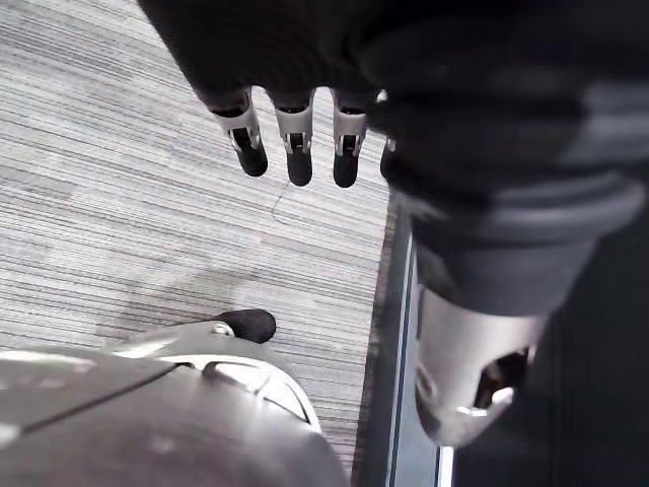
From the camera, how far is the point at (x=317, y=50)? A rough figure will do.
Answer: 3 in
What's the spatial distance between the point at (x=85, y=431) and the point at (x=52, y=30)? A rough figure will do.
Answer: 29 in
Between the point at (x=38, y=113) and the point at (x=151, y=127), how far is it? A rough figure will do.
Answer: 7 in
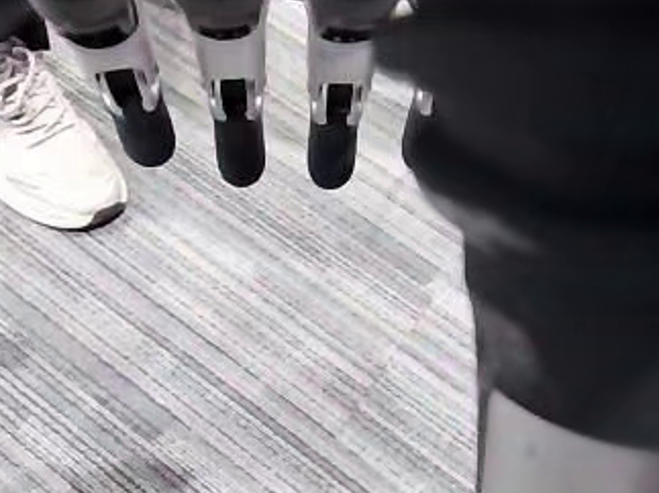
From the camera, how far is the point at (x=443, y=198)? A rough figure will do.
Answer: 3 in
What's the spatial distance between the point at (x=92, y=420) and the point at (x=425, y=25)? A rough figure will do.
Answer: 20 in
Between the point at (x=551, y=216) and the point at (x=268, y=284), how far is it? A rough figure will do.
Answer: 22 in
